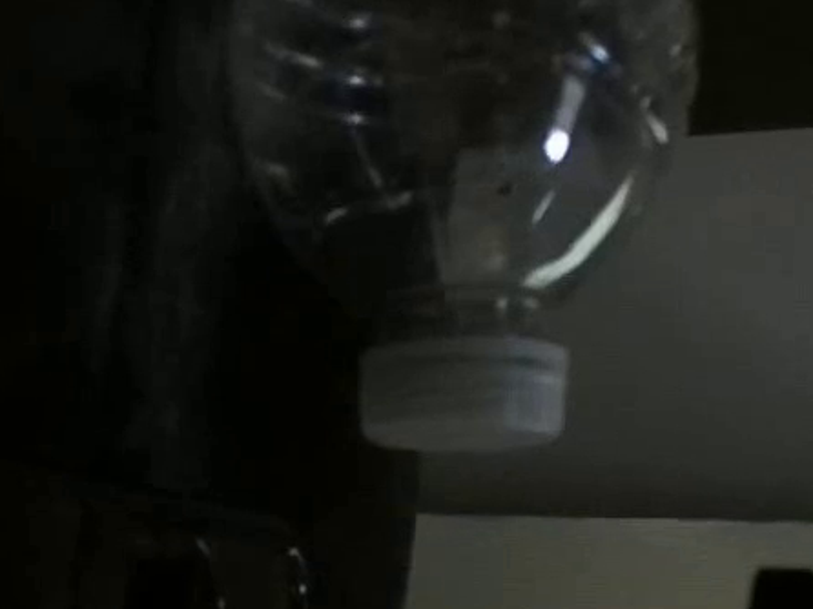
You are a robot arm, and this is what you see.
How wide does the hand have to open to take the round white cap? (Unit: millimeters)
approx. 15 mm
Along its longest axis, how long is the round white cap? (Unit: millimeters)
approx. 26 mm
